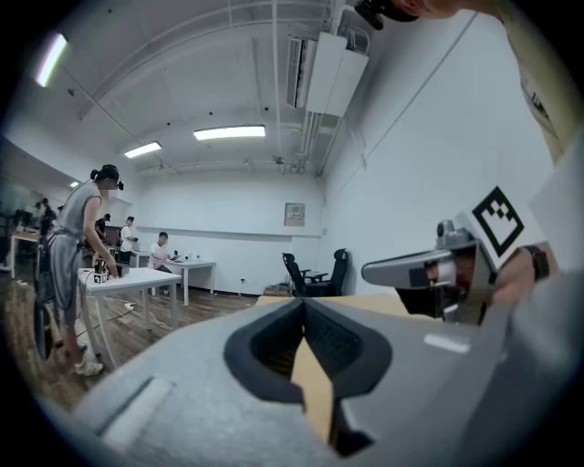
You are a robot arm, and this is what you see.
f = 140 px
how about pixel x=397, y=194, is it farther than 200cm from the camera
No
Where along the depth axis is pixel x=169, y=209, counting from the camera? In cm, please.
Approximately 270cm
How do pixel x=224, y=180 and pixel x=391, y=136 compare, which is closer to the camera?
Pixel x=391, y=136
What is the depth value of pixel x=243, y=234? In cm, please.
Approximately 287cm
